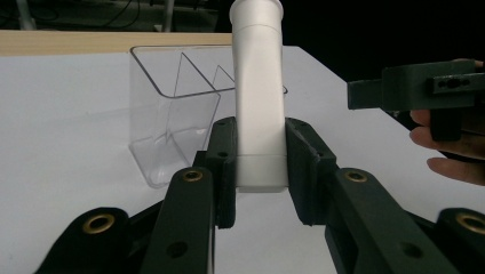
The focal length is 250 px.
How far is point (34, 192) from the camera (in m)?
0.18
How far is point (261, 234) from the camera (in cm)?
21.7
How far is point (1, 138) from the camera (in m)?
0.20
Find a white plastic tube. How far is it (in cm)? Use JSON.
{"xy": [255, 14], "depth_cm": 10.2}
